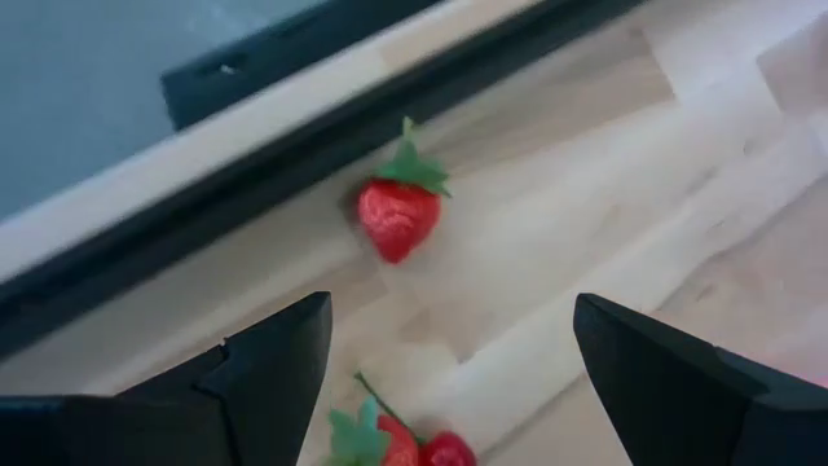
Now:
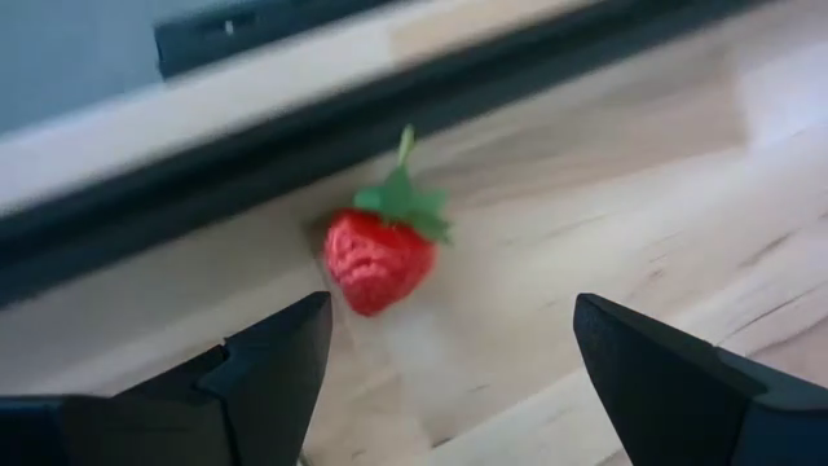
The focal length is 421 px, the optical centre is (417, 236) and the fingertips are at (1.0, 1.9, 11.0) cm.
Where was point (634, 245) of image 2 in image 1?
[595, 186]
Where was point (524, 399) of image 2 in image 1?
[528, 318]
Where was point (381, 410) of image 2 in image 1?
[413, 339]
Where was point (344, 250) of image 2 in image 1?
[374, 206]
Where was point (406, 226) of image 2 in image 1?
[417, 185]
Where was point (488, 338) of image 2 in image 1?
[492, 272]
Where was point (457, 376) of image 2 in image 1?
[471, 304]
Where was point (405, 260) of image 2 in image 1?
[419, 212]
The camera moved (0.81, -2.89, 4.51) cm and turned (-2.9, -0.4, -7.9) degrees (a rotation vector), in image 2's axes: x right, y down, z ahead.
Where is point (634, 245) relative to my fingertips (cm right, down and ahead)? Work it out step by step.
Match in image 1: (595, 186)
Lens distortion: small
Corrected for the turn = (595, 186) rotated by (2.9, 0.4, 7.9) degrees = (606, 190)
Parallax in y = 190 − 245 = -55 px
Pixels from centre = 190 − 236 = -46 px
Depth = (focal length × move down − pixels from centre × move ahead) ÷ parallax = (421 × (-2.89) − (-46) × 4.51) ÷ (-55) = (-1216.69 − (-207.46)) ÷ (-55) = -1009.23 ÷ (-55) = 18.3 cm
Right of the camera = (x − centre x) × depth ÷ focal length = (634 − 417) × 18.3 ÷ 421 = 9.4 cm
Down from the camera = (y − centre y) × depth ÷ focal length = (245 − 236) × 18.3 ÷ 421 = 0.4 cm
Offset = (right, down, depth) − fingertips = (9.4, 0.4, 18.3) − (1.0, 1.9, 11.0) = (8.4, -1.5, 7.3) cm
Between the fingers? no
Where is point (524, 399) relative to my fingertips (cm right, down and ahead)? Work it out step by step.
Match in image 1: (528, 318)
Lens distortion: small
Corrected for the turn = (528, 318) rotated by (2.9, 0.4, 7.9) degrees = (519, 311)
Parallax in y = 311 − 399 = -88 px
Pixels from centre = 311 − 236 = 75 px
Depth = (focal length × move down − pixels from centre × move ahead) ÷ parallax = (421 × (-2.89) − 75 × 4.51) ÷ (-88) = (-1216.69 − 338.25) ÷ (-88) = -1554.94 ÷ (-88) = 17.7 cm
Right of the camera = (x − centre x) × depth ÷ focal length = (524 − 417) × 17.7 ÷ 421 = 4.5 cm
Down from the camera = (y − centre y) × depth ÷ focal length = (399 − 236) × 17.7 ÷ 421 = 6.9 cm
Offset = (right, down, depth) − fingertips = (4.5, 6.9, 17.7) − (1.0, 1.9, 11.0) = (3.5, 5.0, 6.7) cm
Between the fingers? no
